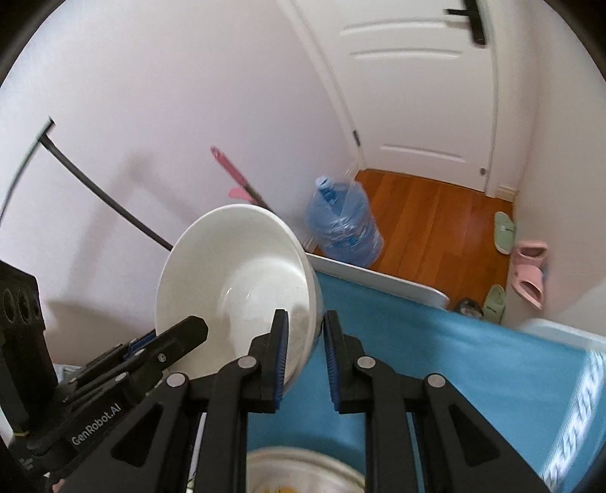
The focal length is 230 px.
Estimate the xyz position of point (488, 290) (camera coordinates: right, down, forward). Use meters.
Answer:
(0.796, 0.142, 0.768)

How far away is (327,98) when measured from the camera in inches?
39.42

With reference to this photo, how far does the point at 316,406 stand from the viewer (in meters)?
0.227

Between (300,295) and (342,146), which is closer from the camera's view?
(300,295)

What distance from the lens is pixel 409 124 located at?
3.019 feet

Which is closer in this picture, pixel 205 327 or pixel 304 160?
pixel 205 327

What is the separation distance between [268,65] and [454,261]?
1169 mm

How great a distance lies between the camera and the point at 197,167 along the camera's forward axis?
2.252 ft

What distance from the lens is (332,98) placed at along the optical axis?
1.009 meters

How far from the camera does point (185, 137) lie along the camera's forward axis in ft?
2.005

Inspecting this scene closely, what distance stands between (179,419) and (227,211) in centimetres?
12.2

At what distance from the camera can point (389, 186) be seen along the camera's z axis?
1.244 m

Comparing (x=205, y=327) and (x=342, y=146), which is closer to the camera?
(x=205, y=327)

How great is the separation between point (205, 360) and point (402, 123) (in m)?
1.223

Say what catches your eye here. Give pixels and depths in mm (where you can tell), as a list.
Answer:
- blue water jug [345, 224]
- wooden floor [428, 220]: 1042 mm
- white door [417, 95]: 749 mm
- blue table [436, 361]: 191 mm

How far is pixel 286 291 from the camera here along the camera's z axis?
0.150 m

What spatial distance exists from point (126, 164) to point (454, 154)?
53.60 inches

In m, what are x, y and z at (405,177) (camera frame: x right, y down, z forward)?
(0.590, -0.468, 1.218)
